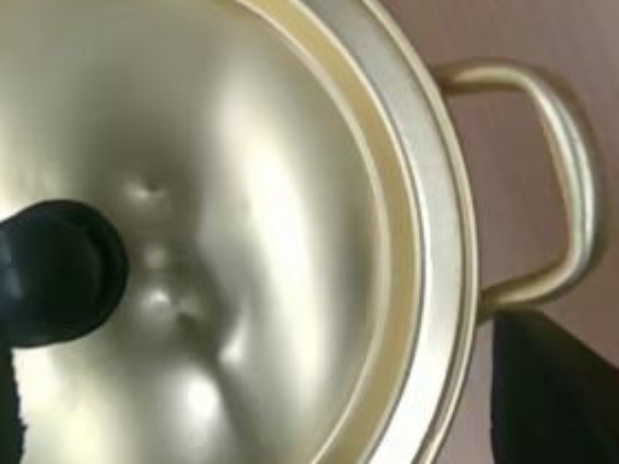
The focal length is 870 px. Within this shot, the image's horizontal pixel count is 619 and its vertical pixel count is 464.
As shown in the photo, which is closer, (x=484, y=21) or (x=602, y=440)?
(x=602, y=440)

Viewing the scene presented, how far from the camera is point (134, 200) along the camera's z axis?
0.19 metres

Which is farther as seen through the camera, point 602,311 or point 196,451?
point 602,311

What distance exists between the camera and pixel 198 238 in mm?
189

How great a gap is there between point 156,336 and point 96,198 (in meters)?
0.03

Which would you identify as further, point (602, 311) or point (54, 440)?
point (602, 311)

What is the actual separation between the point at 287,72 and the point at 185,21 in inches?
1.02

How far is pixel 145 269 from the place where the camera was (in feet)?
0.61

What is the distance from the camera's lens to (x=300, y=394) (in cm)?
19.0

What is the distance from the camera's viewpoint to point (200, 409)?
18.8 centimetres

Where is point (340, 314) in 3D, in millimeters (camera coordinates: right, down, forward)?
(7, 17, 191)

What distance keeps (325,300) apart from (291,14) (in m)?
0.06

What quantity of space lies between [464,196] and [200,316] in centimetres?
6.2

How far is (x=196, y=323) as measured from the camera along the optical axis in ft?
0.62

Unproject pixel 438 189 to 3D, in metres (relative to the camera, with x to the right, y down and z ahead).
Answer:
(0.028, -0.009, 0.185)

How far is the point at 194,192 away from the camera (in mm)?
189

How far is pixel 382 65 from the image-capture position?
0.609ft

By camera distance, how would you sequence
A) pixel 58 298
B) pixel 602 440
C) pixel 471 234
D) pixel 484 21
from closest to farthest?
pixel 602 440 → pixel 58 298 → pixel 471 234 → pixel 484 21

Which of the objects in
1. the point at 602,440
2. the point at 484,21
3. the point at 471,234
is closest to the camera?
the point at 602,440

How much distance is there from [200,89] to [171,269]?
0.130 ft

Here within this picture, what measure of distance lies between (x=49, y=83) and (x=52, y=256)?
0.05 meters

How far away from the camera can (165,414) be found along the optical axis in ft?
0.61

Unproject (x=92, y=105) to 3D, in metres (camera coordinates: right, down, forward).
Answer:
(-0.047, -0.028, 0.187)
